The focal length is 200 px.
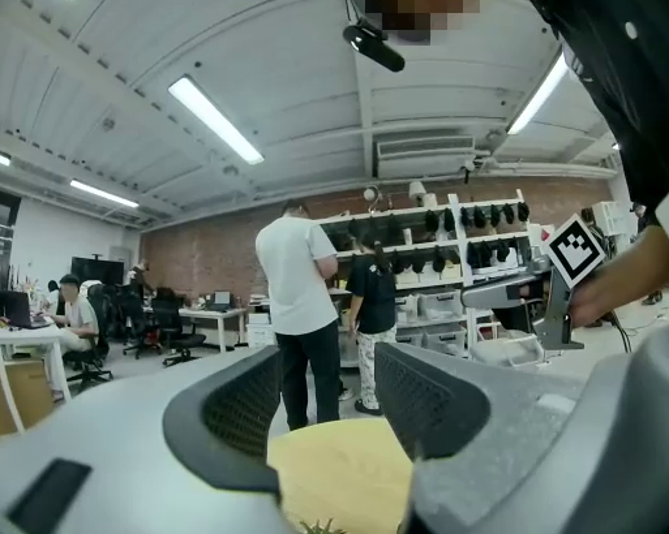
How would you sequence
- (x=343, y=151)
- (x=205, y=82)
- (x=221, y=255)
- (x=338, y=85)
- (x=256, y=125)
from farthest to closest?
(x=221, y=255) > (x=343, y=151) > (x=256, y=125) > (x=338, y=85) > (x=205, y=82)

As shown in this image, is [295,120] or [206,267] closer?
[295,120]

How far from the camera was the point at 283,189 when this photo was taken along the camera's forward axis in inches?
120.18

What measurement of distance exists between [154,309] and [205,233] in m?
1.69

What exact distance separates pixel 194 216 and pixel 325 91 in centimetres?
322.9

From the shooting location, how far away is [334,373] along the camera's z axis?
1198mm

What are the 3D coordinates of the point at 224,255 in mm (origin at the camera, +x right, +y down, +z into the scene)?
(-1939, -168, 3224)

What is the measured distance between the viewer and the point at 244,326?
10.068 feet

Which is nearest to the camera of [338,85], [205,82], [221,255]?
[205,82]

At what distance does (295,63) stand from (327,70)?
309mm

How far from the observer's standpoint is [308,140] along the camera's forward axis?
212.0 cm

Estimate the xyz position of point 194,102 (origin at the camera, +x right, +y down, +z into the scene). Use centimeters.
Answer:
(-99.7, -114.5, 92.8)

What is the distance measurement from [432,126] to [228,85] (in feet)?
7.66

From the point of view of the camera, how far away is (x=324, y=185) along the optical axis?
299.3 centimetres

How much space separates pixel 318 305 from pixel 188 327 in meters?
2.94

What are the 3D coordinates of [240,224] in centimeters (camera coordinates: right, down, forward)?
(-164.9, -72.2, 320.0)

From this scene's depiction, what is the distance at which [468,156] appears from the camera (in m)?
2.14

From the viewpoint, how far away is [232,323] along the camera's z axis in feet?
10.30

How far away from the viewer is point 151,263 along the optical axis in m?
3.46

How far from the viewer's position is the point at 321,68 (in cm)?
123.7

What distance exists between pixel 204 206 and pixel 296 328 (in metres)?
3.46

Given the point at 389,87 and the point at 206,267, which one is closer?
the point at 389,87

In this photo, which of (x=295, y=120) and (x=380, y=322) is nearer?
(x=380, y=322)
